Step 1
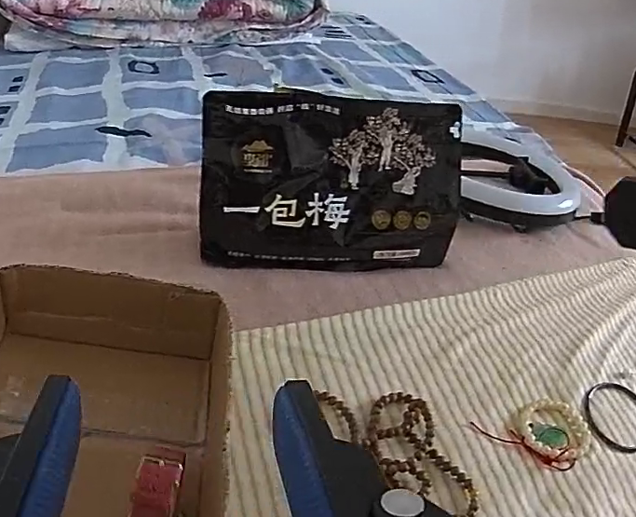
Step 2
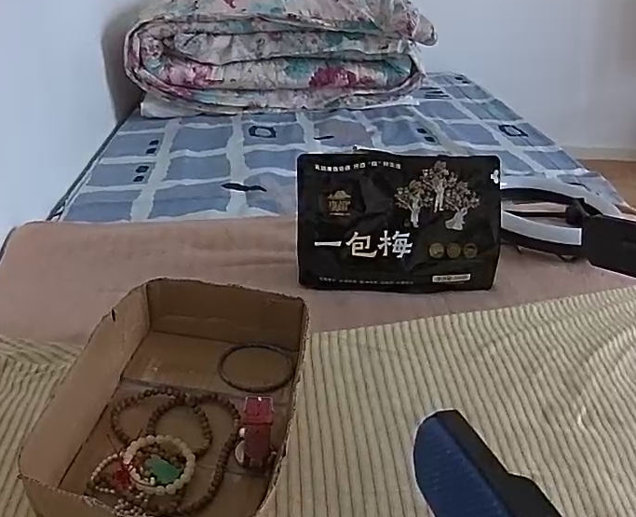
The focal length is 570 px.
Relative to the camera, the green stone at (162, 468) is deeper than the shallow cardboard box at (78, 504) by 8 cm.
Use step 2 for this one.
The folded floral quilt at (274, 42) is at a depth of 129 cm.
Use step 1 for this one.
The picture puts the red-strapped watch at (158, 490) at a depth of 25 cm.
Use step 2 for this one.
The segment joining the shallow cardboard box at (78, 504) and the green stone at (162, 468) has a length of 9 cm.
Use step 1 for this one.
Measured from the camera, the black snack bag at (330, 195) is 50 cm away.
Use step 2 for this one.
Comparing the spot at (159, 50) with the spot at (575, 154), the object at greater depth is the spot at (575, 154).
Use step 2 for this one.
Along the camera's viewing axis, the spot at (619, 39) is 182 cm out.
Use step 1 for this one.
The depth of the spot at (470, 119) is 97 cm.
